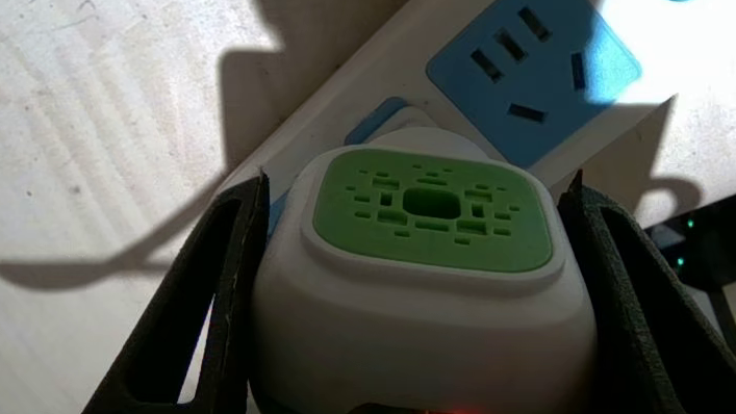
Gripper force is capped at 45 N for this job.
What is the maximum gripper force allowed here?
The gripper force must not go above 45 N.
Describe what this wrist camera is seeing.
Two dark gripper fingers sit on either side of a rounded white object with a green patterned top. Behind it, a white power strip with a blue socket face lies diagonally on a pale surface. Shadows fall across the surface, and a dark item with small green lights is at the right edge.
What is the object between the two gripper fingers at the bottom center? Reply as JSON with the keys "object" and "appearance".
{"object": "rounded device, exact type unclear", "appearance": "white body with a green panel that has a pattern of small rectangular recesses"}
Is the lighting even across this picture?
No, some of the surface is brightly lit while strong dark shadows fall across other parts.
Depth to the power strip at x=561, y=21, please. (in m)
0.139 metres.
